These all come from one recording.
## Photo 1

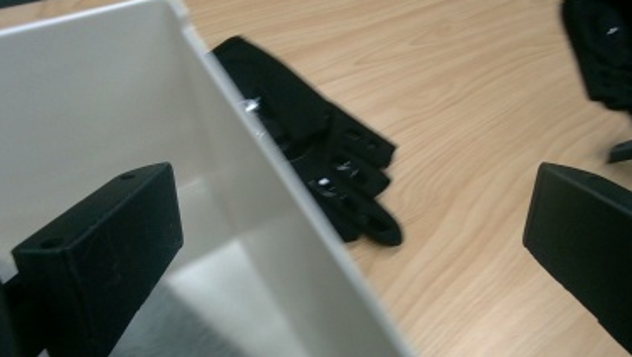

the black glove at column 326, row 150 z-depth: 11.2 inches.
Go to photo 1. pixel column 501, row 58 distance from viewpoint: 16.0 inches.
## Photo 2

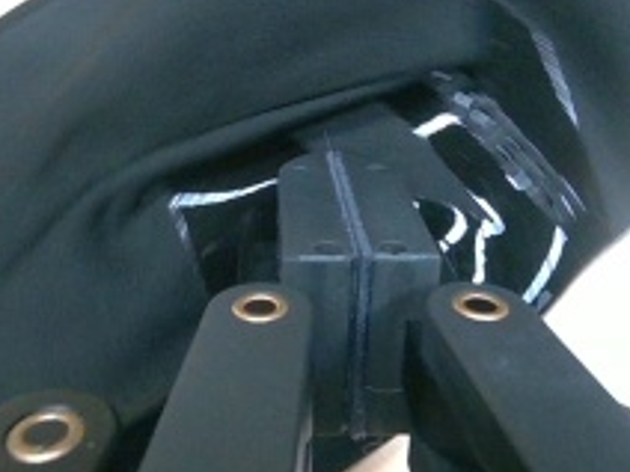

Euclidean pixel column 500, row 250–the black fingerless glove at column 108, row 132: 3.3 inches.
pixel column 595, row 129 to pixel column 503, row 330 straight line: 3.2 inches.
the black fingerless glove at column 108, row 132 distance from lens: 5.2 inches.
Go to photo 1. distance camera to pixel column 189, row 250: 9.6 inches.
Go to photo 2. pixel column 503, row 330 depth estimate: 2.9 inches.
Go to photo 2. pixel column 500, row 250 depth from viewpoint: 5.1 inches.
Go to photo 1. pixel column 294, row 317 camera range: 8.4 inches.
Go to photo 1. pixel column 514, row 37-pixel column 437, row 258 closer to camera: Pixel column 437, row 258.
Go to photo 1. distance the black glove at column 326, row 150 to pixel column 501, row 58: 10.3 inches.
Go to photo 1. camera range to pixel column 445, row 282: 10.5 inches.
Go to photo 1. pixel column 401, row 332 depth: 9.7 inches.
